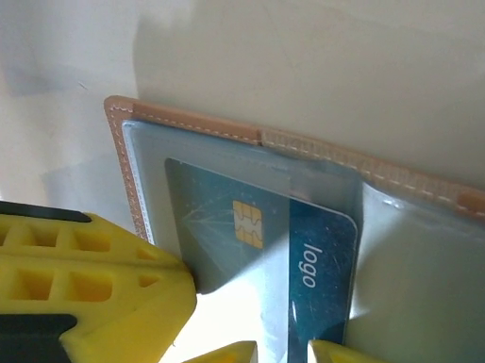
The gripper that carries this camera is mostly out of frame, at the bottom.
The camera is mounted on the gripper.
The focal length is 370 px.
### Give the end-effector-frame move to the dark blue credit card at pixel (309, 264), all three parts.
right by 6 mm, up by 27 mm and forward by 2 mm

